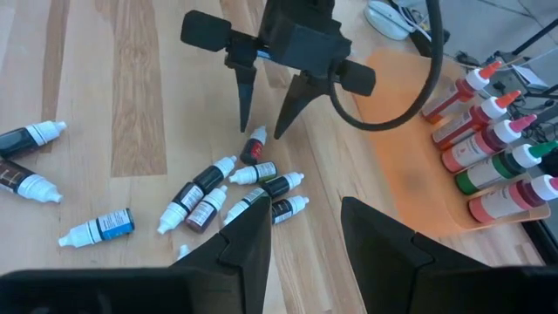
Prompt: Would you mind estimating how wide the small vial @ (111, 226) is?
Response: 0.7 inches

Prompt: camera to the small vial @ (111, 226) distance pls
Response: 8.3 inches

